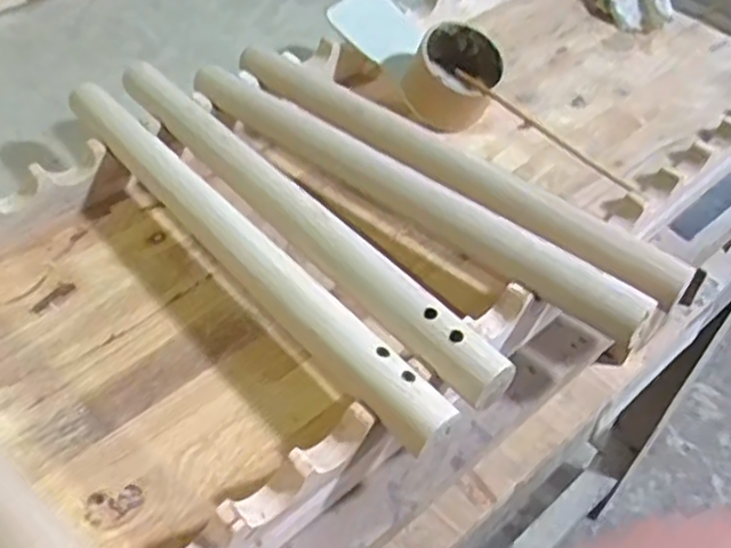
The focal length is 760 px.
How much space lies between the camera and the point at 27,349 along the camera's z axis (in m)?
0.554

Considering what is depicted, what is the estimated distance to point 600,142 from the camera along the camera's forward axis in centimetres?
73.1

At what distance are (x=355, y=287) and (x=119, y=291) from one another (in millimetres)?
190

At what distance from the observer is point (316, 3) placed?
89.5 centimetres

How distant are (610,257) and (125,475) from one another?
14.15 inches

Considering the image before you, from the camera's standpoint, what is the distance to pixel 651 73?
2.598 feet

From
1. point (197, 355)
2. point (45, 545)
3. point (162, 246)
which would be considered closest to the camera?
point (45, 545)

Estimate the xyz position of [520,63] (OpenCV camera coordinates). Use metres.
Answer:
(0.163, -0.222, 0.800)

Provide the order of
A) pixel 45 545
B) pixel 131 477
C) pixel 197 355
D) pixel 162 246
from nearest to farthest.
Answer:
pixel 45 545 < pixel 131 477 < pixel 197 355 < pixel 162 246

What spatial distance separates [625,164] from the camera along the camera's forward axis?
0.714 meters

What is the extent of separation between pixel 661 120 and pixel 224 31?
1.530 feet

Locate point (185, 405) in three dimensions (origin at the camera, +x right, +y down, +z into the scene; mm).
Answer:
(-123, 90, 526)

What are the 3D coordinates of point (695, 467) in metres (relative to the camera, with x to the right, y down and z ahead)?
(0.682, 0.401, 1.564)

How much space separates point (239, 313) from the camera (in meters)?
0.580

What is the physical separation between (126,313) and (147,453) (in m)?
0.121

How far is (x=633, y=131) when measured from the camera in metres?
0.741

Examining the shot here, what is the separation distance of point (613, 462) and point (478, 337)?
97.6 cm

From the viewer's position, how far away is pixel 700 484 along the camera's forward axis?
1.541 m

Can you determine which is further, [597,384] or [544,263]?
[597,384]

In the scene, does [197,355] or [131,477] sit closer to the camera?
[131,477]

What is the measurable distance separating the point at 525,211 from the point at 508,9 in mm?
362

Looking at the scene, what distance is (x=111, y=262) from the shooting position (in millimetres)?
605
